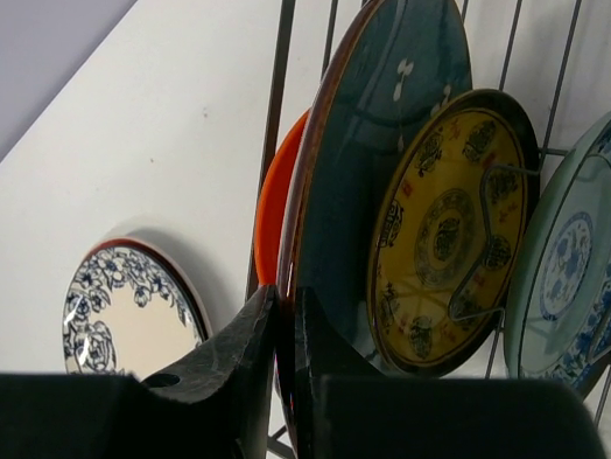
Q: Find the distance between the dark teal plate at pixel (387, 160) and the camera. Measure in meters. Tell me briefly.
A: From the viewpoint of this photo, the dark teal plate at pixel (387, 160) is 0.181m away.
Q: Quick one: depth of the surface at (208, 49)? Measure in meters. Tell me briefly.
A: Looking through the camera, the surface at (208, 49) is about 0.405m away.
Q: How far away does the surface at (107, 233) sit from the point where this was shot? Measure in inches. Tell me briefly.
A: The surface at (107, 233) appears at a camera distance of 19.5in.
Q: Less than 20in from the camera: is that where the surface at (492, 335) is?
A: Yep
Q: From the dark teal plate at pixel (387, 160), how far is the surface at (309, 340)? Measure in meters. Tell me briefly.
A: Going straight from the dark teal plate at pixel (387, 160) to the surface at (309, 340) covers 0.102m.
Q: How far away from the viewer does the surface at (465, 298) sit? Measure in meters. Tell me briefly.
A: Along the camera's viewing axis, the surface at (465, 298) is 0.263m out.
